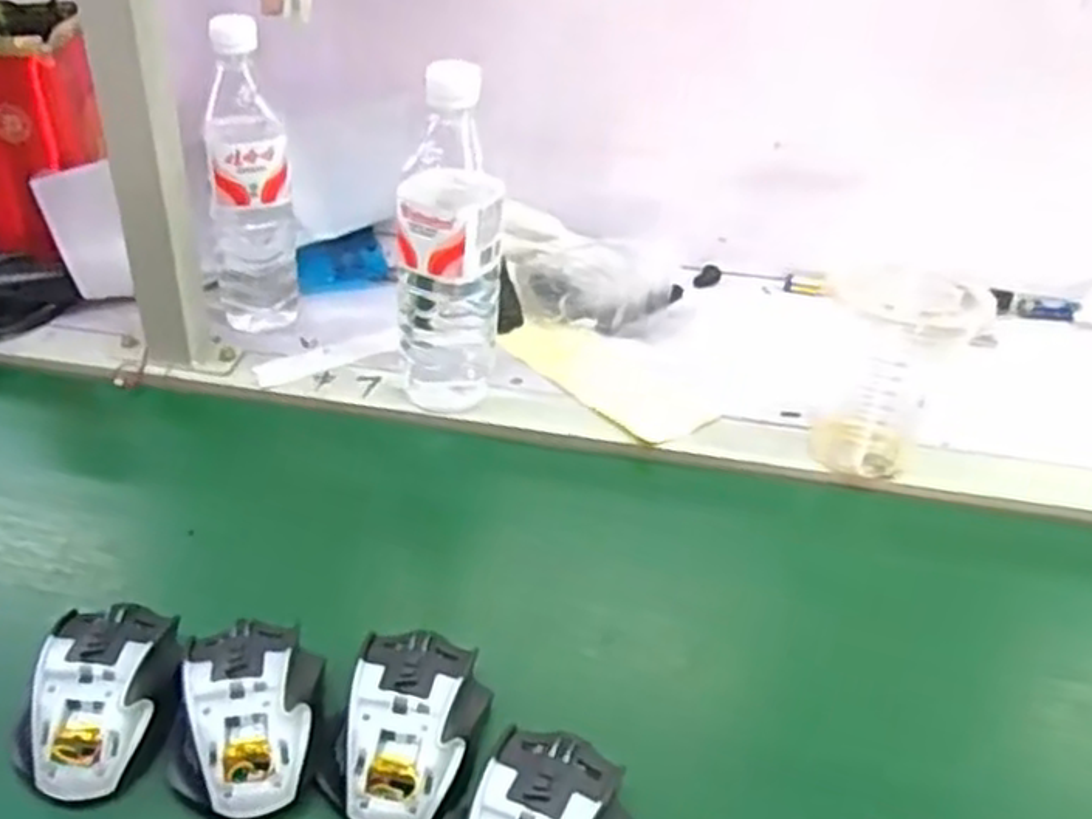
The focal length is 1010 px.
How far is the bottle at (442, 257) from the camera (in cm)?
67.0
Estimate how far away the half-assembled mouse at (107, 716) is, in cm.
51.3
